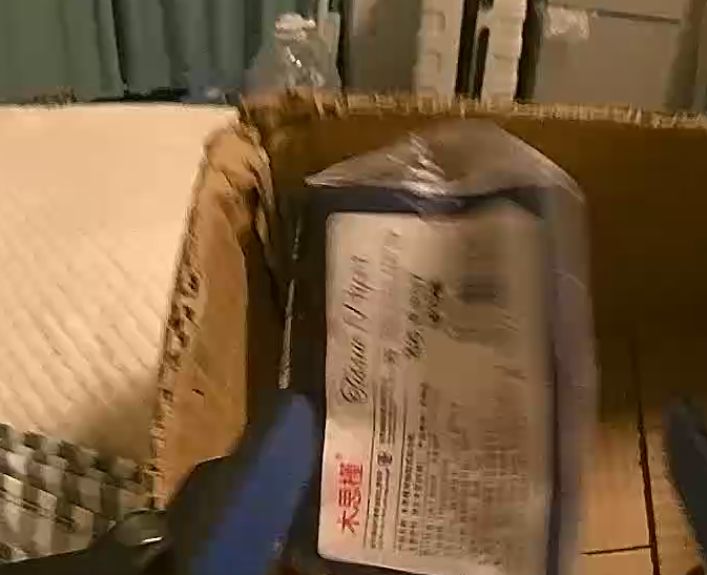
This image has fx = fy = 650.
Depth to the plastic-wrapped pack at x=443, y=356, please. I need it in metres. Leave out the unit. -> 0.172
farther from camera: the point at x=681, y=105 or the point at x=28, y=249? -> point at x=681, y=105
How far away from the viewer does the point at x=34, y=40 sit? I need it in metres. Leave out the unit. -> 1.625
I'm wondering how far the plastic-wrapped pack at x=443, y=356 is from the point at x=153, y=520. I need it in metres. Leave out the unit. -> 0.102
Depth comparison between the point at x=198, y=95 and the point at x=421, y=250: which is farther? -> point at x=198, y=95
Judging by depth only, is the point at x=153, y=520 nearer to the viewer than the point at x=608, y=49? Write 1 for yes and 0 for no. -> 1
